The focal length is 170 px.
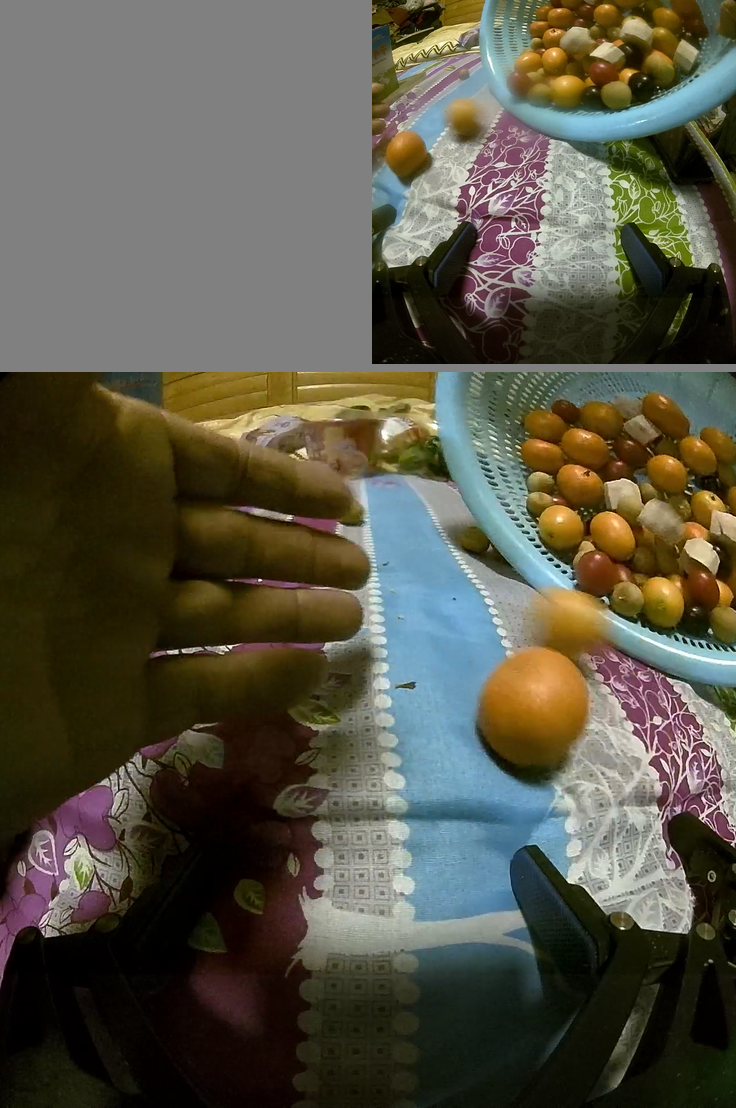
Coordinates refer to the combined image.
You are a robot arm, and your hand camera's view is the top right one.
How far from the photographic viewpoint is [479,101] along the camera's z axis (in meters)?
0.196

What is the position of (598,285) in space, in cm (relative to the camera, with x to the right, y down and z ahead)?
(2.6, 5.9, 8.2)

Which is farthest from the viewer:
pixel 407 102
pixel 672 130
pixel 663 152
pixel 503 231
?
pixel 407 102

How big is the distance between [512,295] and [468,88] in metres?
0.289

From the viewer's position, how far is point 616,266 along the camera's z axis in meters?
0.090

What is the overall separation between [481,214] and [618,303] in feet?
0.337

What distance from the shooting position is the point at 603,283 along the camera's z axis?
0.274 feet

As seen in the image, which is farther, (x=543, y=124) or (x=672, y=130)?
(x=672, y=130)

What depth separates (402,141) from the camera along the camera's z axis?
9.8 cm

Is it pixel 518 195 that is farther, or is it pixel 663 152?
pixel 663 152

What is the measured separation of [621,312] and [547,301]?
0.043 m

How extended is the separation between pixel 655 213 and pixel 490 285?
11.9 centimetres

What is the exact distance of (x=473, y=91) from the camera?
219 mm

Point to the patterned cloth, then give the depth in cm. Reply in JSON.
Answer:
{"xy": [576, 223], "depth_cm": 10.6}

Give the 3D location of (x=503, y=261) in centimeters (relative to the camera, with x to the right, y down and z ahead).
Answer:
(-2.8, 4.5, 8.8)

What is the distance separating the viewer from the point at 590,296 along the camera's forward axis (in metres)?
0.079

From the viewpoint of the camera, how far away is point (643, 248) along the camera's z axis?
0.077 metres

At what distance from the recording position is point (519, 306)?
0.233 feet
